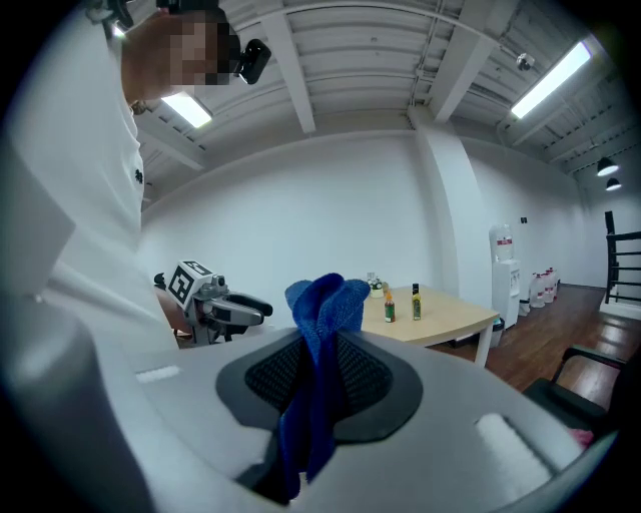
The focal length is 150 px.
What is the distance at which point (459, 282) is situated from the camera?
1.206 m

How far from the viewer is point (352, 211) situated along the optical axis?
5.250 feet

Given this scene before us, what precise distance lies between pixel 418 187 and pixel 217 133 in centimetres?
272.7

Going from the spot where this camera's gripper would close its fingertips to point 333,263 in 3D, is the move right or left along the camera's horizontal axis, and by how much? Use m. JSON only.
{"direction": "right", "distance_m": 0.122}

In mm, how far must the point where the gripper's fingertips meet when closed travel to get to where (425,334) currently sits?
733

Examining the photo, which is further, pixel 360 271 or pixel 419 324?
pixel 360 271

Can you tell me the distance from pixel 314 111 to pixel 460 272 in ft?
8.260

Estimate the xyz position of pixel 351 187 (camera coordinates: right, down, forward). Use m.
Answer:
(0.323, -0.730, 1.608)

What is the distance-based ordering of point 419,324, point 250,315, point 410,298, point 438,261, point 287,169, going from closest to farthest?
point 250,315, point 419,324, point 410,298, point 438,261, point 287,169

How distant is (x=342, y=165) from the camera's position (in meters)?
1.625

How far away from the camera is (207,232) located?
5.951 feet

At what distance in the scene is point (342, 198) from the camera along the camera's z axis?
1616mm

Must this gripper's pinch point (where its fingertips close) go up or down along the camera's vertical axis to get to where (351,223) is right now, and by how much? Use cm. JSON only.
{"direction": "up", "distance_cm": 36.5}

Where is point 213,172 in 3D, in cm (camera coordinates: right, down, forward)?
(-159.5, -117.8, 179.5)

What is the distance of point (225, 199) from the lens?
179.1cm

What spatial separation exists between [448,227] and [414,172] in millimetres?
765

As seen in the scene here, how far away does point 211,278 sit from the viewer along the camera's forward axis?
24.2 cm

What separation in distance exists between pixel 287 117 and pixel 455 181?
2150mm

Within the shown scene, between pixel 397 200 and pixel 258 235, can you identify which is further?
pixel 258 235

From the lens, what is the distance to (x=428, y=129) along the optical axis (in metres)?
1.273

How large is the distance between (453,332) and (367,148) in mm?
1960

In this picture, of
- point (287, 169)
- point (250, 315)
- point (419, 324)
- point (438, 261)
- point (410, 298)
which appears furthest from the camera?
point (287, 169)

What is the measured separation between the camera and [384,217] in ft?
5.122

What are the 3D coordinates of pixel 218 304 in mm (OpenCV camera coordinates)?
(-168, 83, 211)

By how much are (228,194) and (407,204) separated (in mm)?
2248

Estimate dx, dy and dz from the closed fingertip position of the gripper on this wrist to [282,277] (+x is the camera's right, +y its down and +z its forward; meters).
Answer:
(-0.438, 0.221, 1.561)

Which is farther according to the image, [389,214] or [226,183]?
[226,183]
